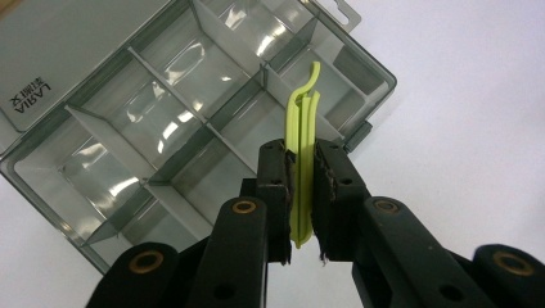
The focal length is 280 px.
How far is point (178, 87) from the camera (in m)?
0.199
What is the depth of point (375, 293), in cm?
6.5
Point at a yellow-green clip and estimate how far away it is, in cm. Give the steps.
Pixel: (300, 140)
Edges: (295, 241), (303, 85)
Span in pixels = √((303 − 295)² + (241 − 85)²) = 156 px
Actual span ≈ 5.1 cm
Depth = focal length × actual span / span in pixels = 280 × 5.1 / 156 = 9.2 cm
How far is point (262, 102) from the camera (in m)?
0.200
